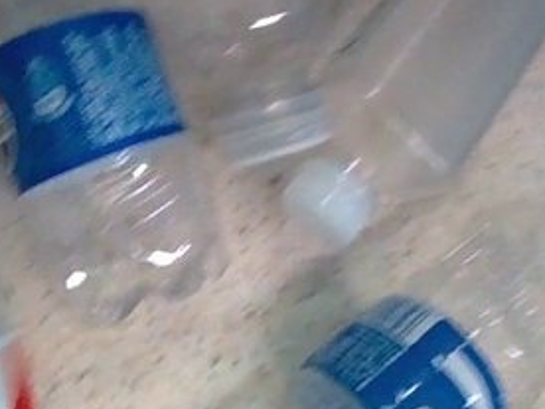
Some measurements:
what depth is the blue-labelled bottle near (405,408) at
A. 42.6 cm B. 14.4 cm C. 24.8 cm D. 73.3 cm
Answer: C. 24.8 cm
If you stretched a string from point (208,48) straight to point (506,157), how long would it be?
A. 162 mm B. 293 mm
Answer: A. 162 mm
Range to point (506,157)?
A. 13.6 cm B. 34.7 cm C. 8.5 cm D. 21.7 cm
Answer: B. 34.7 cm
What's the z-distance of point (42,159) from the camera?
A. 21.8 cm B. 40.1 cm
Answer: A. 21.8 cm
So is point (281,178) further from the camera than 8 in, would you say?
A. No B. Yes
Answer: B. Yes
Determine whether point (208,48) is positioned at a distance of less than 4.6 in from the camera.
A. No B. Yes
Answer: A. No
